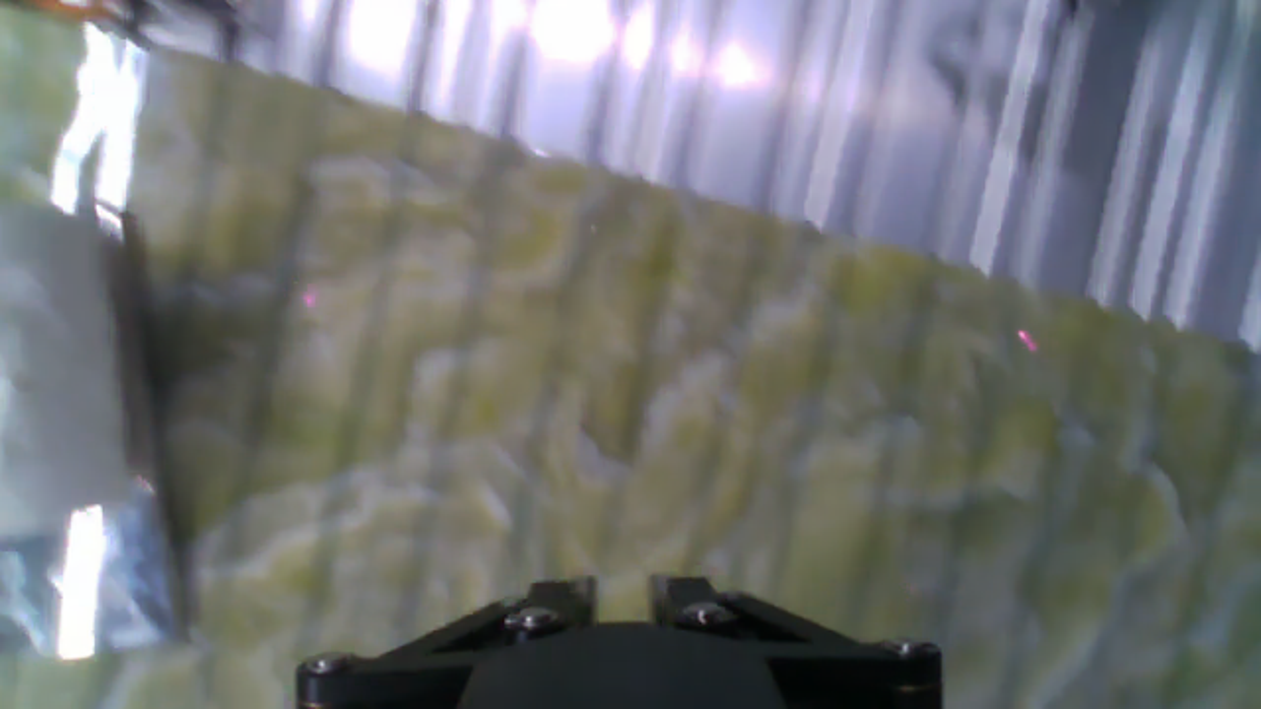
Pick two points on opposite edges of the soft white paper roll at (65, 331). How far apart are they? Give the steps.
Physical span ≈ 11.0 cm
Endpoints: (65, 215), (65, 528)
Apparent span = 528 − 215 = 313 px
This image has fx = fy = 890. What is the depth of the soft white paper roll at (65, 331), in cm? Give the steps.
Distance from the camera = focal length × physical span / apparent span = 890 × 11.0 / 313 = 31.3 cm
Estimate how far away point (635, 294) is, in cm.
39.9
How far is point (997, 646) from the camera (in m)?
0.42
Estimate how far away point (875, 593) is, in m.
0.41
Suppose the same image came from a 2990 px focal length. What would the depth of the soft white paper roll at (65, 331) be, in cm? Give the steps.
Distance from the camera = focal length × physical span / apparent span = 2990 × 11.0 / 313 = 105.1 cm
